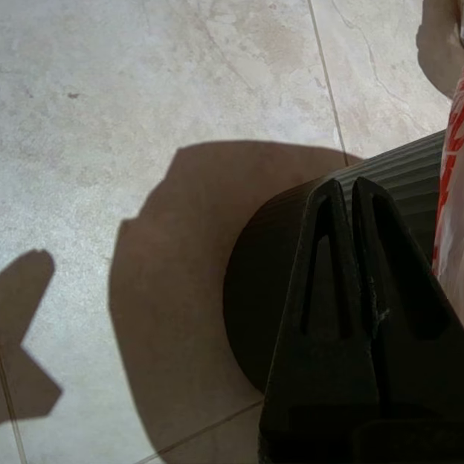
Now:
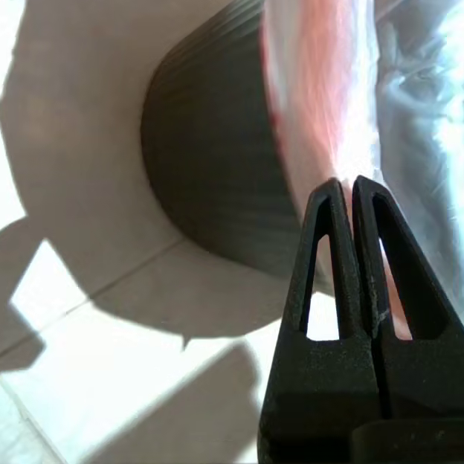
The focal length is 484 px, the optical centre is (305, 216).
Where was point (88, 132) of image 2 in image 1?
[187, 295]
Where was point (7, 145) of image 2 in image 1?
[119, 298]
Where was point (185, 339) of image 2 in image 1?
out of view
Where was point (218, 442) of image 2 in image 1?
out of view
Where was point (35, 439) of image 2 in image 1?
out of view
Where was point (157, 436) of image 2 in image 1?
out of view
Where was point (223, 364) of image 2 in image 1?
out of view
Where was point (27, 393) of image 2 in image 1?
out of view
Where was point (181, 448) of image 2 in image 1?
out of view
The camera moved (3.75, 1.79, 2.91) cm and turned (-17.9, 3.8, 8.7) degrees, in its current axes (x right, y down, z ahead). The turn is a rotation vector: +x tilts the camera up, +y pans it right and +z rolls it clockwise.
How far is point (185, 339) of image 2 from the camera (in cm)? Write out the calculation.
Match in image 1: out of view, so can't triangulate
Estimated depth ≈ 37.4 cm
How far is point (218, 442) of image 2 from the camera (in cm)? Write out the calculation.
Match in image 1: out of view, so can't triangulate
Estimated depth ≈ 39.4 cm
